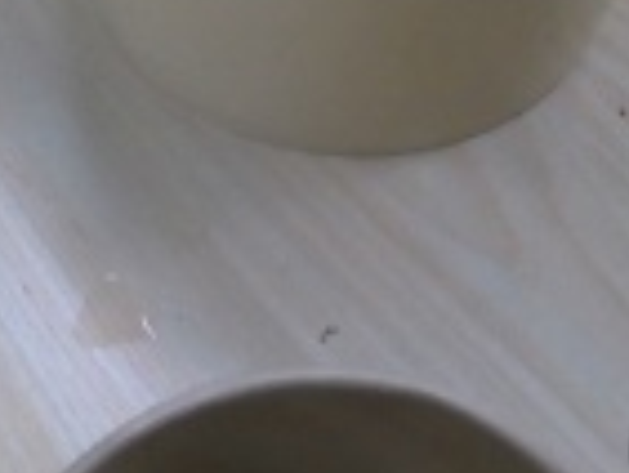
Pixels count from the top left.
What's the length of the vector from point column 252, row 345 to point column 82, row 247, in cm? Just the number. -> 4.3
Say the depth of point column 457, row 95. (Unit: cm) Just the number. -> 21.4
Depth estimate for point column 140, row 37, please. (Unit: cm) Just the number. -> 22.0
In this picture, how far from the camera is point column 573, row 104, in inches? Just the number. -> 9.5
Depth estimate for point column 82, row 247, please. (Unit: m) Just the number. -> 0.208
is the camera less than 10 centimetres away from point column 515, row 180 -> no
